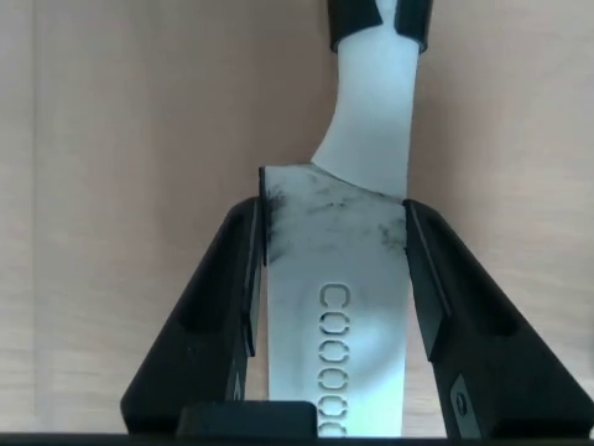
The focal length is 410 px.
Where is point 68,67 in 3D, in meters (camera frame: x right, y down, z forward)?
(-0.090, -0.061, 0.159)

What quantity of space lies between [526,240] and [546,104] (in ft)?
0.185

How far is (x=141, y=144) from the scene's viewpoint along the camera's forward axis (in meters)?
0.161

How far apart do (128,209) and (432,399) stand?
145mm

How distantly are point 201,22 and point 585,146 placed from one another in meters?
0.164

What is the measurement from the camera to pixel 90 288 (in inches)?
6.40

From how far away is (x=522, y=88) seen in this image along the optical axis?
0.528 feet

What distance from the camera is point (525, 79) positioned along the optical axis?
0.526 ft

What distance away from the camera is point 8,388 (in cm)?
16.3

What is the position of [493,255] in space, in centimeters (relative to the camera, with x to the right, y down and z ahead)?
(8.2, 1.4, 16.7)

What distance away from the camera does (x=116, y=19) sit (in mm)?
159

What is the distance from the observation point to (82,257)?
162mm

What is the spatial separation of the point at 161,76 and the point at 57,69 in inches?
1.60

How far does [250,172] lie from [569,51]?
0.136m

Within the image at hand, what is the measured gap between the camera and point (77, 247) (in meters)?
0.162

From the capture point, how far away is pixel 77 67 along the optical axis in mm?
159

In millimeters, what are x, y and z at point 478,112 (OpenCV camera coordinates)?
(74, -45, 163)

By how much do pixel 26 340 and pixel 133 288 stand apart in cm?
4.8
